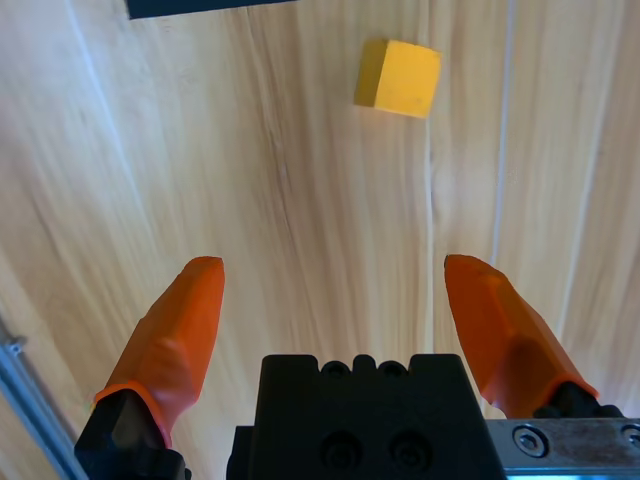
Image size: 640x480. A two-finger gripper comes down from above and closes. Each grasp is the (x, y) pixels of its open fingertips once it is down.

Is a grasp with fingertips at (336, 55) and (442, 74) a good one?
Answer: Yes

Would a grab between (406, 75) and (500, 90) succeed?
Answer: No

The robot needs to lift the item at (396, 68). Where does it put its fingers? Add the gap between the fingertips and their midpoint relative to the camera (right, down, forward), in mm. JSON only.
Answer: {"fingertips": [[352, 137], [425, 19]], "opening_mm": 90, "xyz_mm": [46, -115, 267]}

